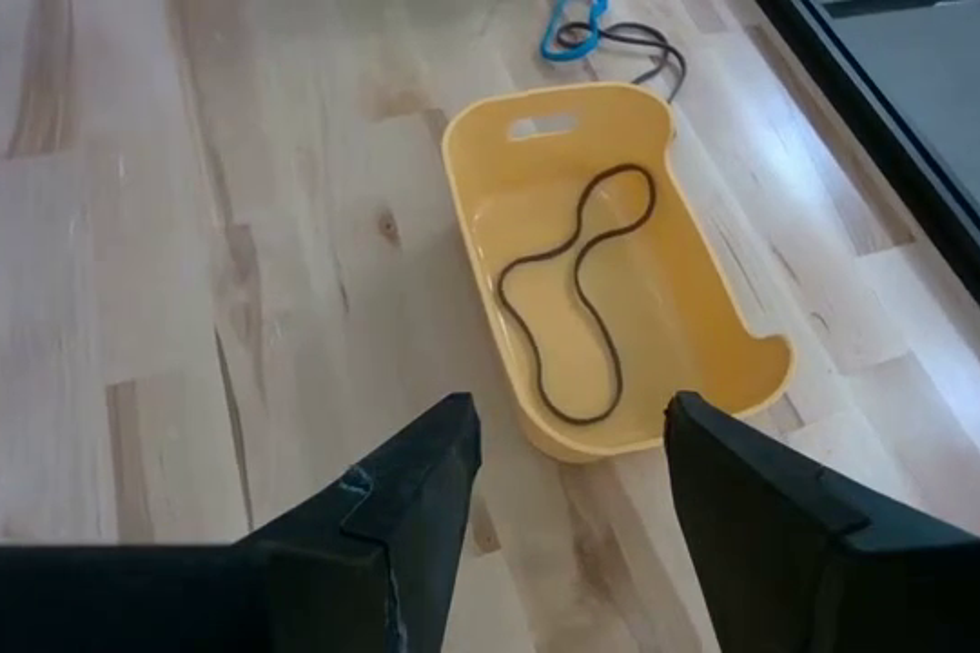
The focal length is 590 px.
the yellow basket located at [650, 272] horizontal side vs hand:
right
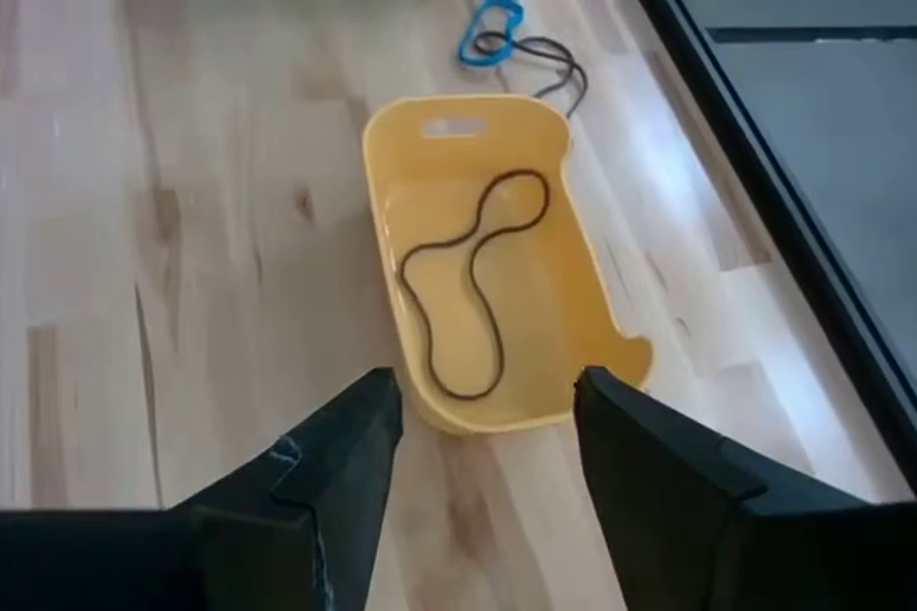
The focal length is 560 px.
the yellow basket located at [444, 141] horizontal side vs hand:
left
